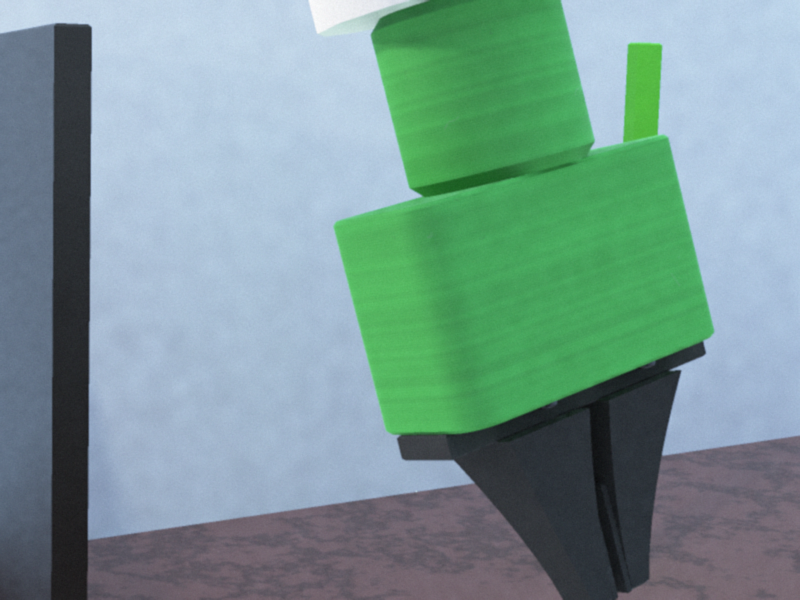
Question: Report the point-to-point distance between the spot at pixel 109,358 and the spot at pixel 393,196. (Unit: feet) Answer in JSON.
Answer: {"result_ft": 2.6}

Question: How far is it from the spot at pixel 597,208 over to the spot at pixel 793,103, in feet? Answer in JSON.
Answer: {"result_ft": 14.4}

Question: i need the depth for the spot at pixel 793,103
(Unit: feet) Answer in JSON.
Answer: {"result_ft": 15.2}

Question: Does the spot at pixel 597,208 appear closer to the camera than the spot at pixel 109,358 in this picture? Answer in JSON.
Answer: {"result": true}

Question: Let me know the depth of the spot at pixel 393,196. (Unit: feet) Answer in JSON.
Answer: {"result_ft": 12.6}

Question: How distant is the spot at pixel 728,167 from the spot at pixel 514,383, in feet? Answer in JSON.
Answer: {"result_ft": 13.9}

